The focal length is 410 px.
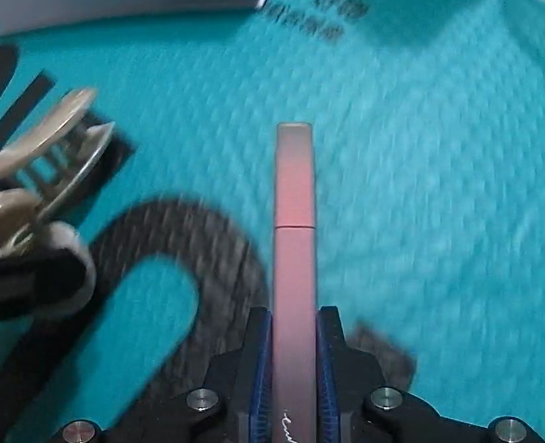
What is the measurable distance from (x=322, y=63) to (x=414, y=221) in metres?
0.08

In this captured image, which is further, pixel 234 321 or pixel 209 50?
pixel 209 50

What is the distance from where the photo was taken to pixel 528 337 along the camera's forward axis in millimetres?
112

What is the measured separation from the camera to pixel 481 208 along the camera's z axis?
13.2 centimetres

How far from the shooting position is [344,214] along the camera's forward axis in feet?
0.46

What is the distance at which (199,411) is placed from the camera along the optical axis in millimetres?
73

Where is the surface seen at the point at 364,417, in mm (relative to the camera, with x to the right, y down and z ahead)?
(18, 39, 73)

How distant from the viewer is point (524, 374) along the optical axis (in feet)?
0.35

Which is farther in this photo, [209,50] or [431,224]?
[209,50]

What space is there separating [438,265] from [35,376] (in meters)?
0.16

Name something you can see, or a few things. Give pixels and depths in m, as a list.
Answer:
- slim pink lip gloss tube (295, 262): 0.121 m
- teal mat (466, 171): 0.138 m

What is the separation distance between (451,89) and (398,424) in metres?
0.14

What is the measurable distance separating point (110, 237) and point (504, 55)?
19.1cm

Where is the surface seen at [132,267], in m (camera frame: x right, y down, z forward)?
(-0.054, 0.018, 0.149)

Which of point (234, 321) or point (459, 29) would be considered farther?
point (459, 29)

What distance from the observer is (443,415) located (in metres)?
0.11

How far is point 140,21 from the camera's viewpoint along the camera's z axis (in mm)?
205

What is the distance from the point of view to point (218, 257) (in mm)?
144
